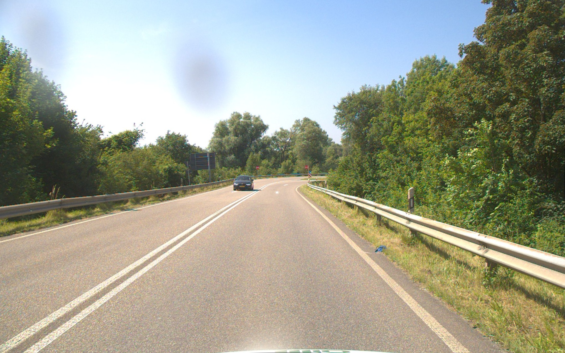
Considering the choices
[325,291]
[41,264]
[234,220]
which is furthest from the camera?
[234,220]

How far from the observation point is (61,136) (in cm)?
2724

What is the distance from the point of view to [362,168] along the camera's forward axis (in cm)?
4346

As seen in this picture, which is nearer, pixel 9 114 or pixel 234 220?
pixel 234 220

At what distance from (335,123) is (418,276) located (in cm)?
6331

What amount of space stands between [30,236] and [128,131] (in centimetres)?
3826

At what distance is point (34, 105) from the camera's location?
21299 mm

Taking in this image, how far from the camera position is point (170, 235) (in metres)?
11.9

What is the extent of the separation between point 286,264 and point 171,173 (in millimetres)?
49057

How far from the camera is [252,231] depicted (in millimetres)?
12849

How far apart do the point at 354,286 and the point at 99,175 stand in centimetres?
2579

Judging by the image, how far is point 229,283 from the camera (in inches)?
265

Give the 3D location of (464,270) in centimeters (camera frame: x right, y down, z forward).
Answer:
(263, 137, 704)

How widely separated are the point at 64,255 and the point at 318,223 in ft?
26.8

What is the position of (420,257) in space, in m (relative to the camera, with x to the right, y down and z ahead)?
(2.38, 1.43, 8.48)

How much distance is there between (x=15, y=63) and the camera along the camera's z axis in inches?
994

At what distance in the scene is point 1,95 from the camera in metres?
20.5

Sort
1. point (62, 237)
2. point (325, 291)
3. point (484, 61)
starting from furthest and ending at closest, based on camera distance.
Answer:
point (484, 61) > point (62, 237) > point (325, 291)

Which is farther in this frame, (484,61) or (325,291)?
(484,61)

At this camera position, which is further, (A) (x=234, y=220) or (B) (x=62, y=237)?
(A) (x=234, y=220)

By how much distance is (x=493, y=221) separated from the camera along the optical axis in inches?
557

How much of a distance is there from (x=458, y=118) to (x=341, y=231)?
1145cm

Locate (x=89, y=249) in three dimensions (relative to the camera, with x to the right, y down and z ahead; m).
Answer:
(-4.01, 1.48, 9.67)
